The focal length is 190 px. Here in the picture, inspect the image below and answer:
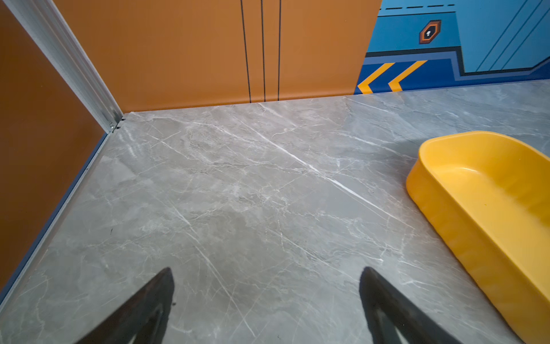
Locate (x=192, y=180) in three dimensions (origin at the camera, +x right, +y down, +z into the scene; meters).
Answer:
(-0.132, 0.018, 0.325)

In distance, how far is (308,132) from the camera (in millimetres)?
401

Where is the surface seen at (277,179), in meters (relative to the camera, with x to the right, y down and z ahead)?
(0.011, 0.016, 0.324)

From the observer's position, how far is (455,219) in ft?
0.73

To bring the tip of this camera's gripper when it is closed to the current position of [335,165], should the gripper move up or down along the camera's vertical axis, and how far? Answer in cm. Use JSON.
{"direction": "up", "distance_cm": 5.8}

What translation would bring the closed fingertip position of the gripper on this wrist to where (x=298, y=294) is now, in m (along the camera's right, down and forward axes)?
(0.032, 0.082, 0.126)

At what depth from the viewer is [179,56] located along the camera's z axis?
0.41 meters

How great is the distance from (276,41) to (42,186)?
18.84 inches

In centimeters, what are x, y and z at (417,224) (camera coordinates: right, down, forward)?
(20.5, 7.2, 26.9)

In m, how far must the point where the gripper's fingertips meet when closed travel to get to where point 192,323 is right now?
0.17

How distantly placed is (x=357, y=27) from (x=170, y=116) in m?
0.45

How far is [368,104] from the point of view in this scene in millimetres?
462

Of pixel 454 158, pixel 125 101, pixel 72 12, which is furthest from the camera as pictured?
pixel 125 101

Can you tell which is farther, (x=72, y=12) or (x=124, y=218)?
(x=72, y=12)

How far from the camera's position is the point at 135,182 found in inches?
12.73

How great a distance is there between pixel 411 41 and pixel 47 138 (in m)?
0.74

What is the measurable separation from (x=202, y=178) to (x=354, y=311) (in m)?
0.27

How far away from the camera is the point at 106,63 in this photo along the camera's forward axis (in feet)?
1.33

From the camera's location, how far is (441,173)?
0.32 metres

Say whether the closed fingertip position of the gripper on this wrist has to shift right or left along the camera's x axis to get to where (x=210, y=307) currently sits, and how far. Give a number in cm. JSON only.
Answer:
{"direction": "left", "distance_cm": 6.6}

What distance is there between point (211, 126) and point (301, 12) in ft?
0.92

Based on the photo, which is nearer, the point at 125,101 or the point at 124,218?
the point at 124,218

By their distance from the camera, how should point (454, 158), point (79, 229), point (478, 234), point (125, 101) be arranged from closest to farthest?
point (478, 234) → point (79, 229) → point (454, 158) → point (125, 101)

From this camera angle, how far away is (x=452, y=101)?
0.46m

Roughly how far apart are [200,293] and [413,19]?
0.61 m

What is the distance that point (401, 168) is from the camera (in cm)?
33.5

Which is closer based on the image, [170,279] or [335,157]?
[170,279]
